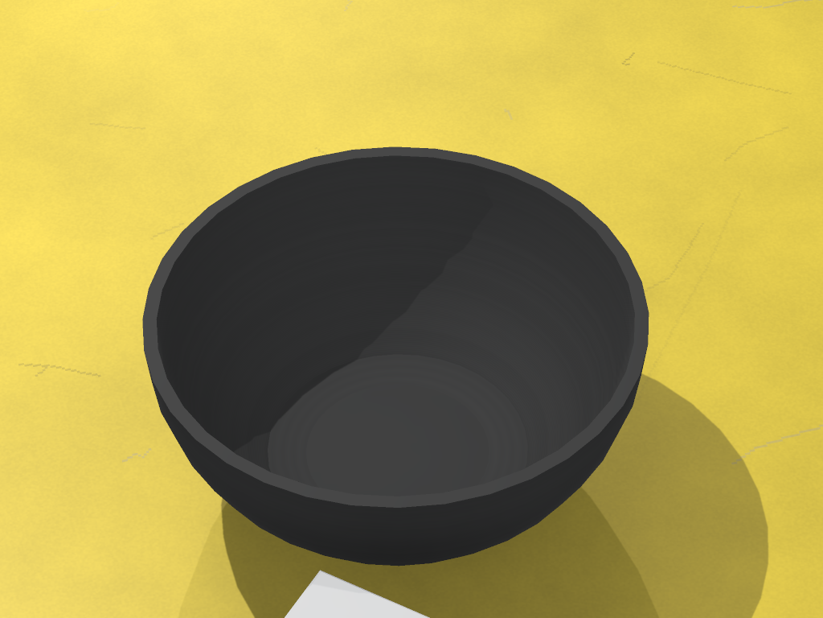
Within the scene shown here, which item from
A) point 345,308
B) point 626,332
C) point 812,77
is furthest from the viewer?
point 812,77

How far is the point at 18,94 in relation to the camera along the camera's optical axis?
734mm

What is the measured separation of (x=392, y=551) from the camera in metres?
0.59

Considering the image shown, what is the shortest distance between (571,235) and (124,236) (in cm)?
12.1

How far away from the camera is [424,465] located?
25.09 inches

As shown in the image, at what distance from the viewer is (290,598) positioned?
2.021ft

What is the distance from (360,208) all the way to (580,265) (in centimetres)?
5.4

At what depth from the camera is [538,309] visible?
64.9cm

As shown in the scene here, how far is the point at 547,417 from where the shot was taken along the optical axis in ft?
2.10

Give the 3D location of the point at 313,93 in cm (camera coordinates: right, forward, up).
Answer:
(-2.5, 73.3, 5.5)

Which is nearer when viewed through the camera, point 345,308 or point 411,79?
point 345,308

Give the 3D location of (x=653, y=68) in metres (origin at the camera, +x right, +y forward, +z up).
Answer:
(0.063, 0.739, 0.062)

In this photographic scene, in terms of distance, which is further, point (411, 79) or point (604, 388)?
point (411, 79)

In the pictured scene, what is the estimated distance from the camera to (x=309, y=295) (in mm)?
656

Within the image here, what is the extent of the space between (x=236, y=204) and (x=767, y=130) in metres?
0.16

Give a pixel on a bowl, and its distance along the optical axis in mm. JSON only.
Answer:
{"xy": [395, 351], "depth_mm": 660}

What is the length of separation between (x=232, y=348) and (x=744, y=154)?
0.495 feet

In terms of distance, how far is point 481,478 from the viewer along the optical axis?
0.63 metres
